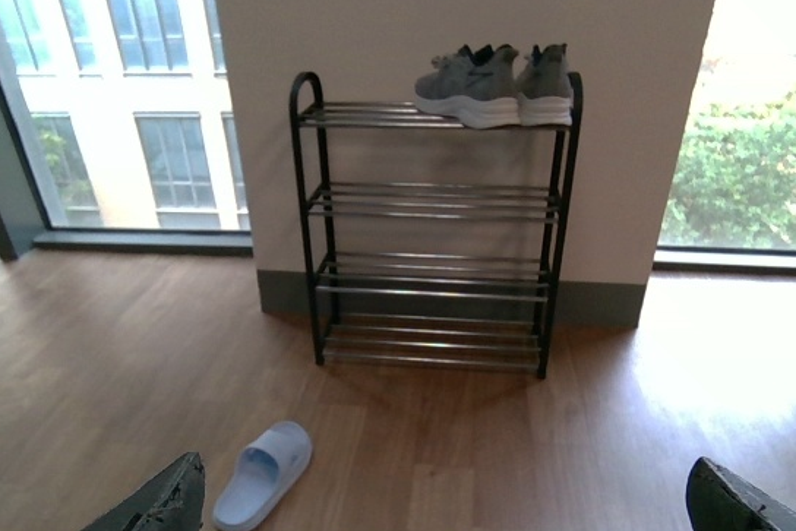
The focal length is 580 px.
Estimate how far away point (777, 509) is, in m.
0.08
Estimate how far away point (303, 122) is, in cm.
103.0
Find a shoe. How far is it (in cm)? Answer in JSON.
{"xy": [471, 87], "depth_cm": 87.9}
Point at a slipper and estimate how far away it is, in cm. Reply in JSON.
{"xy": [269, 465], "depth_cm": 89.6}
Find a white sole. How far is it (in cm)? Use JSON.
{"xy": [501, 111], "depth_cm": 88.3}
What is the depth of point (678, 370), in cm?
117.9
